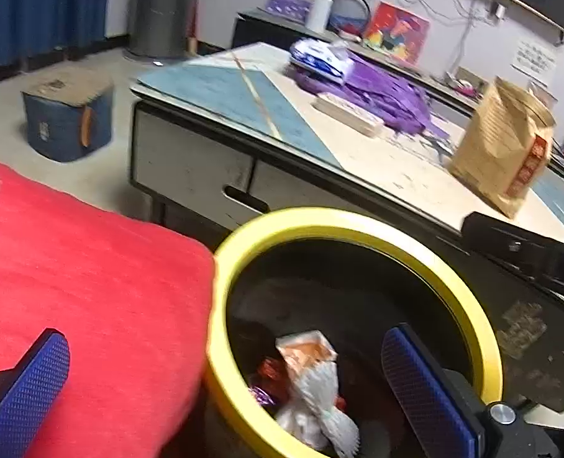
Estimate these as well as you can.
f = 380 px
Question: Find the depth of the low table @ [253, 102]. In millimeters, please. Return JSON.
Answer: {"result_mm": 787}

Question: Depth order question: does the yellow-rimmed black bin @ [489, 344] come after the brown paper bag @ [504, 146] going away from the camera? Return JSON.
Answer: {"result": false}

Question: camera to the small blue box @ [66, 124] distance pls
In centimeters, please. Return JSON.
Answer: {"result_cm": 105}

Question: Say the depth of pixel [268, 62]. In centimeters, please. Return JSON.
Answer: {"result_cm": 106}

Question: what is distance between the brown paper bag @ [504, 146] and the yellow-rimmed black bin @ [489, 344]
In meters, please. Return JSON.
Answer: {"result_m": 0.53}

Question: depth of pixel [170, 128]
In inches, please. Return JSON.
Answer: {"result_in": 30}

